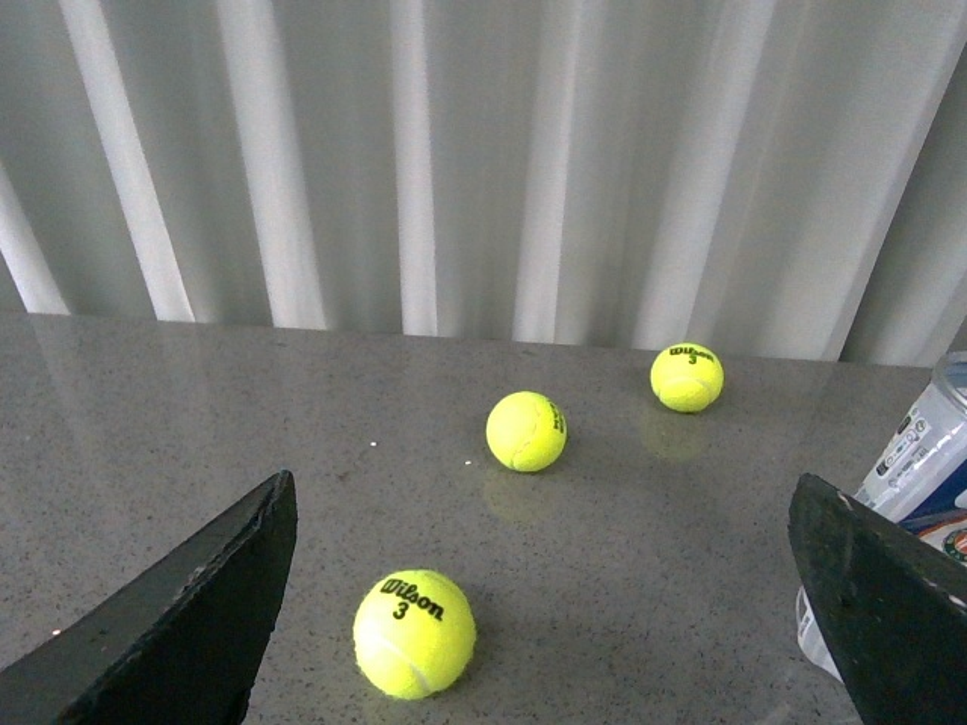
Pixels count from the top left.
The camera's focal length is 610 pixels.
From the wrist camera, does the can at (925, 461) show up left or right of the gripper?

Right

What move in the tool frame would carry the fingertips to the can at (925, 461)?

20.1 centimeters to the right / 10.9 centimeters down / 14.6 centimeters forward

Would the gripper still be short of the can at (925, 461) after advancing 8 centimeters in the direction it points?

Yes

